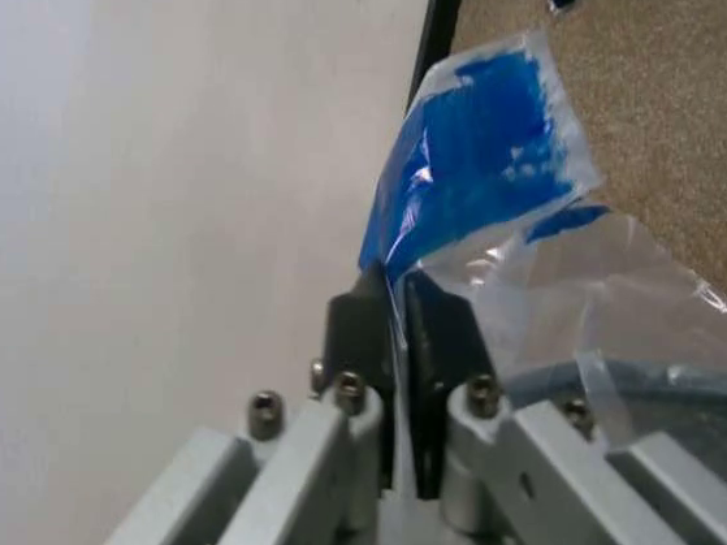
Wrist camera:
The garbage bag at (492, 155) lies at roughly 5.8 inches from the camera.
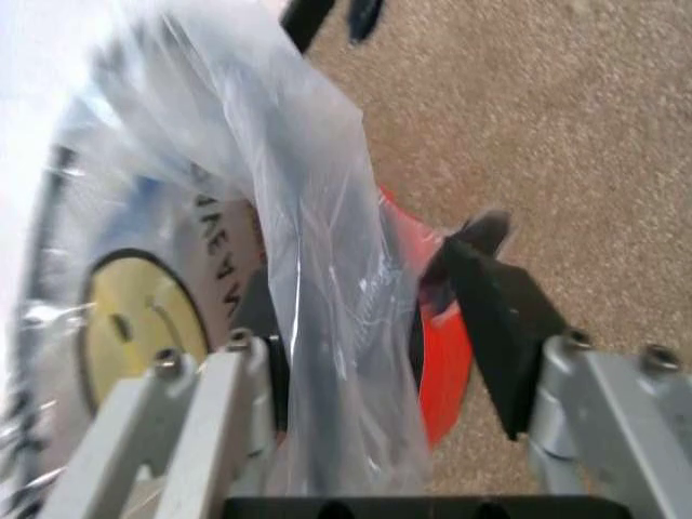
Pixel (469, 486) lies at roughly 12.4 inches from the camera.
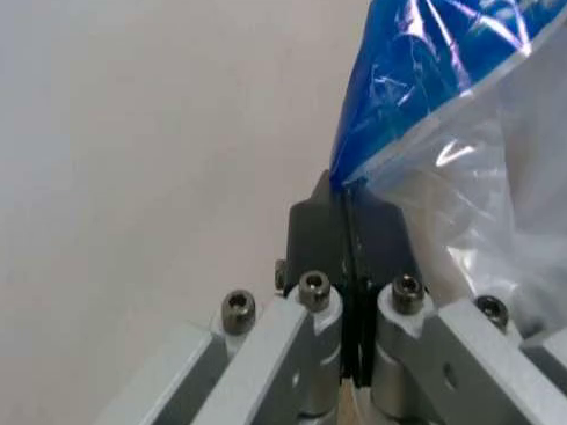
Pixel (151, 298) lies at roughly 14.6 inches from the camera.
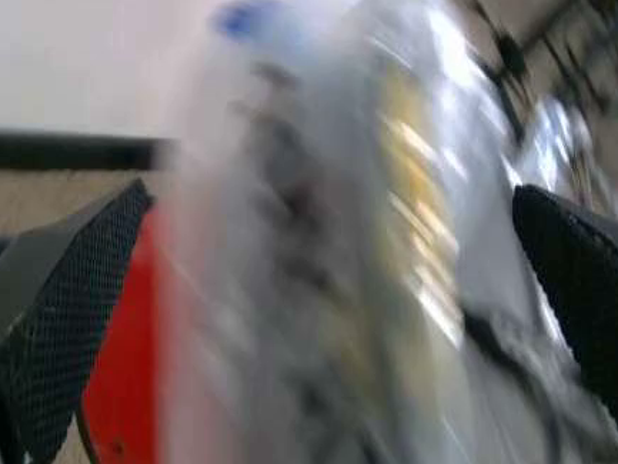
Pixel (43, 87) lies at roughly 18.6 inches from the camera.
